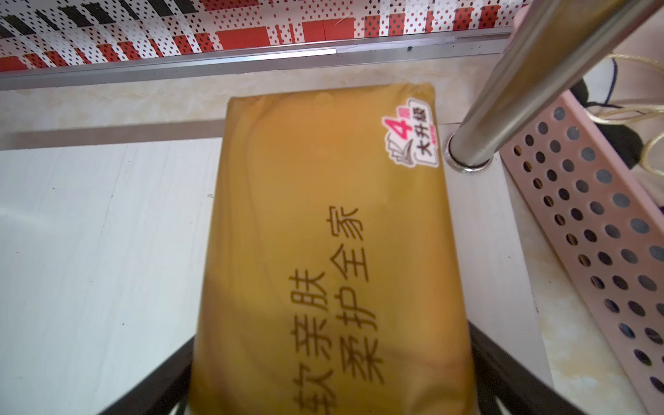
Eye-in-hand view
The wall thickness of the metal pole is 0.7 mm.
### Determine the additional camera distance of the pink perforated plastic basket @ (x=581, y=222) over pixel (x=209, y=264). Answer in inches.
3.4 inches

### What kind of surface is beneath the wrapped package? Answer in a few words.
A smooth white board

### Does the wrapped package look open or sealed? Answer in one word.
Sealed

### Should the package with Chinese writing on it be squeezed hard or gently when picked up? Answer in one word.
Gently

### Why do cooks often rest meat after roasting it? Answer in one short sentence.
Resting lets the meat hold on to more of its juices when it is cut.

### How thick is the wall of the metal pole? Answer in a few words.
0.7 mm

